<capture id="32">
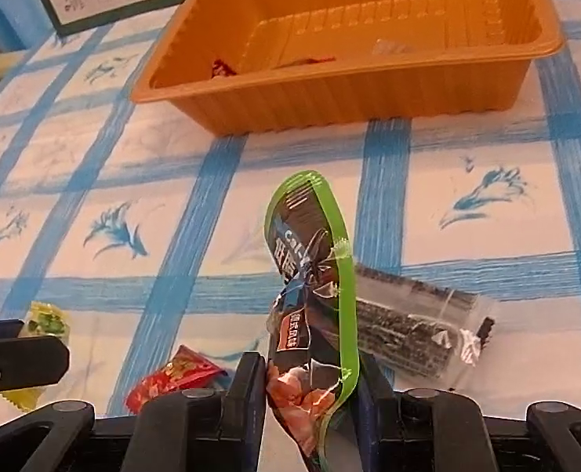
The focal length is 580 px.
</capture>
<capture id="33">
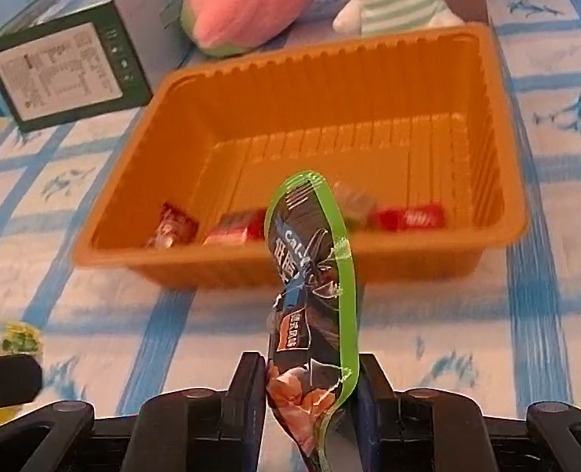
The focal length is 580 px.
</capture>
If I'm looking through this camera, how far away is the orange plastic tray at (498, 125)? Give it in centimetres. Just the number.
32.8
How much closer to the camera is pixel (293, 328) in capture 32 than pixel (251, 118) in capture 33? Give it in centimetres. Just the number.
34.4
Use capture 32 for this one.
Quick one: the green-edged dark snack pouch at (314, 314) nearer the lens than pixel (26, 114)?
yep
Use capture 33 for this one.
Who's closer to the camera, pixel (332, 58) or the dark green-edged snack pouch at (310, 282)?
dark green-edged snack pouch at (310, 282)
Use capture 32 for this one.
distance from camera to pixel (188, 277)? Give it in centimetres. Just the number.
33.6
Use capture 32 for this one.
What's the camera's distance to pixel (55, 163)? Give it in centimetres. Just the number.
47.3
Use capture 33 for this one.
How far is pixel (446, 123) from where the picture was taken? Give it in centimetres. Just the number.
43.7
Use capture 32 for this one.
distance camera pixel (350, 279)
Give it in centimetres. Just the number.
14.6
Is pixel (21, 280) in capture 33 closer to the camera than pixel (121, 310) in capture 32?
nope
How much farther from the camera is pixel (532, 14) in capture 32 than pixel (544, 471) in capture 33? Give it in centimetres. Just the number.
24.1
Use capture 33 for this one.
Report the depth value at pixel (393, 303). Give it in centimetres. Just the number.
34.2
